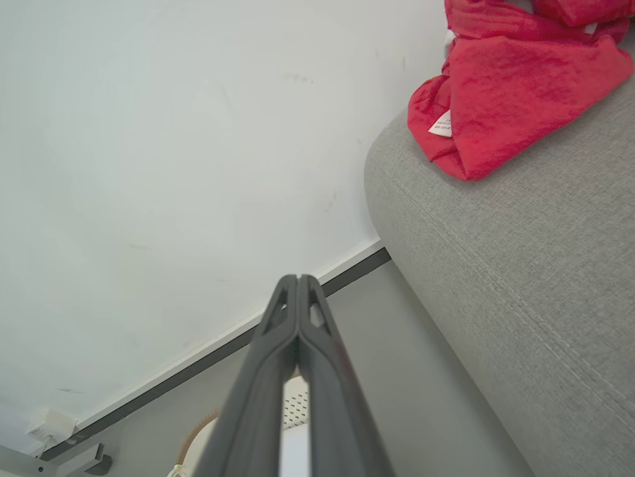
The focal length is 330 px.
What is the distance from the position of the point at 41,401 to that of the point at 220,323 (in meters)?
0.563

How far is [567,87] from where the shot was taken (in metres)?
0.212

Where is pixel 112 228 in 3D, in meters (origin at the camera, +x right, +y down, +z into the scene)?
(-0.390, -0.019, 0.591)

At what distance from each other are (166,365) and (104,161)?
1.745 ft

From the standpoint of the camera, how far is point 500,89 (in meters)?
0.238

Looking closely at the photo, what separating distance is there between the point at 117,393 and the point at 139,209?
0.574 meters

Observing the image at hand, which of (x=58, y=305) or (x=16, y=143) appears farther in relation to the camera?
(x=58, y=305)

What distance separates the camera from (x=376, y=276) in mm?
745

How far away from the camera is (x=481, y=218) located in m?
0.252

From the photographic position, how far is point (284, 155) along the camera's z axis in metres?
0.588

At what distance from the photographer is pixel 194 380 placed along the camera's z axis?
0.819 metres

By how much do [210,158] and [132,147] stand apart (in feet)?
0.413

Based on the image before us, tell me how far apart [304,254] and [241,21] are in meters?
0.424

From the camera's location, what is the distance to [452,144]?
11.46 inches

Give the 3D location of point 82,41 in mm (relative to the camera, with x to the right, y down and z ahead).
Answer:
(-335, -282, 448)

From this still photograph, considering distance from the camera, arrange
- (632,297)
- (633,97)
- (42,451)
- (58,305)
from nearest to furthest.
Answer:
(632,297) → (633,97) → (58,305) → (42,451)

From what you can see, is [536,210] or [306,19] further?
[306,19]

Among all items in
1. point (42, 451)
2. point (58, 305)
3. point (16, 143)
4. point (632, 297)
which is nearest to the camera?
point (632, 297)

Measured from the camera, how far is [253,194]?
0.614m

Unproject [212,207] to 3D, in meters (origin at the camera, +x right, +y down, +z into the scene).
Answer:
(-0.201, -0.060, 0.610)

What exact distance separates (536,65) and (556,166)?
0.068 m

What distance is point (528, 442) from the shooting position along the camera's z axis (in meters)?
0.212
